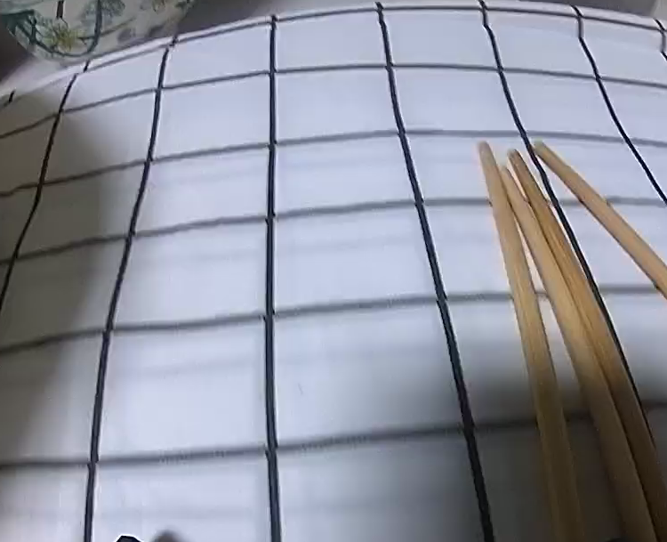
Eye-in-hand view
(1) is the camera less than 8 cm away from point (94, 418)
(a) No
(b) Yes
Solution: a
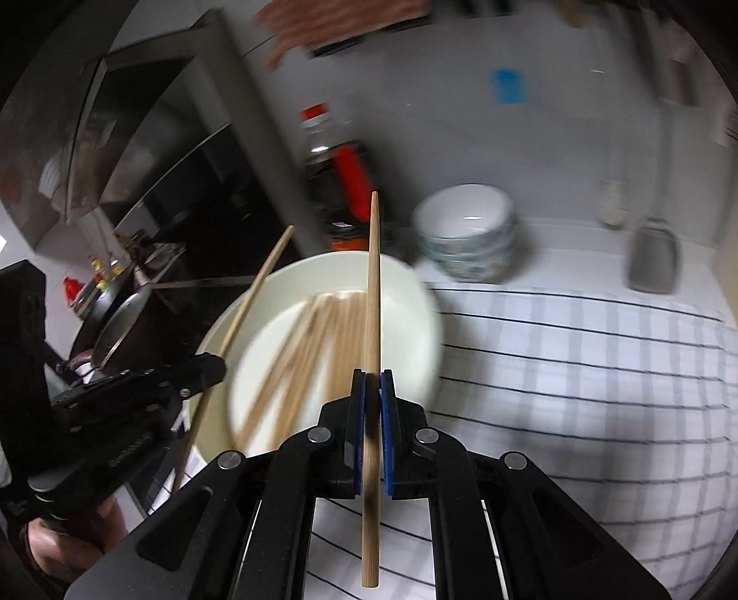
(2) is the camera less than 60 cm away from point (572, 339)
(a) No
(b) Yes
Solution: b
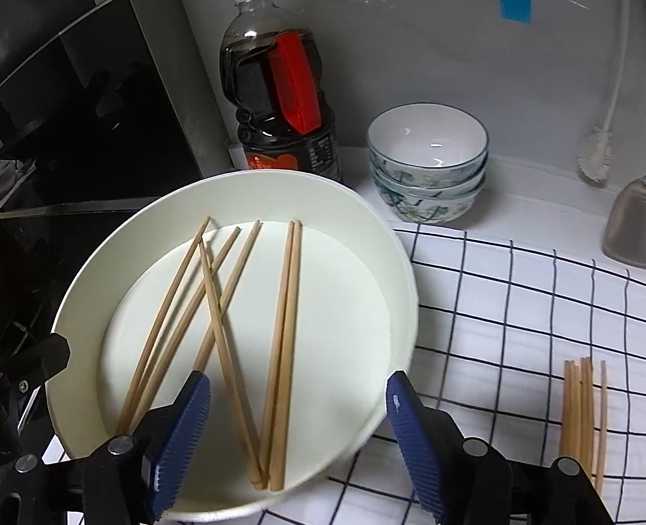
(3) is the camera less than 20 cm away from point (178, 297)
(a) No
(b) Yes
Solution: a
